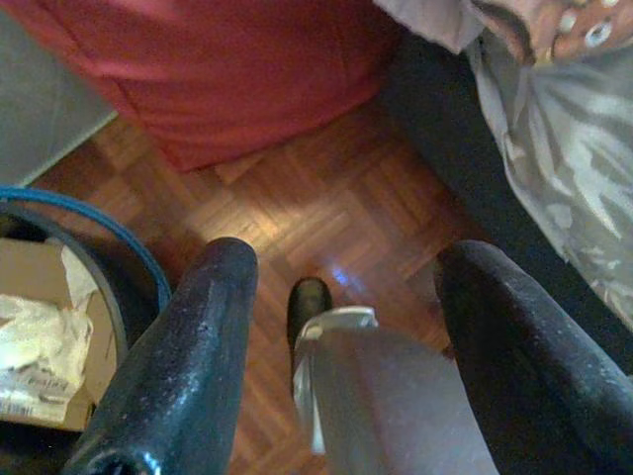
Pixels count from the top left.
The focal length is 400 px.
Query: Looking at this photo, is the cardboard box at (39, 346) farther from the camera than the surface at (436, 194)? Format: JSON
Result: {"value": false}
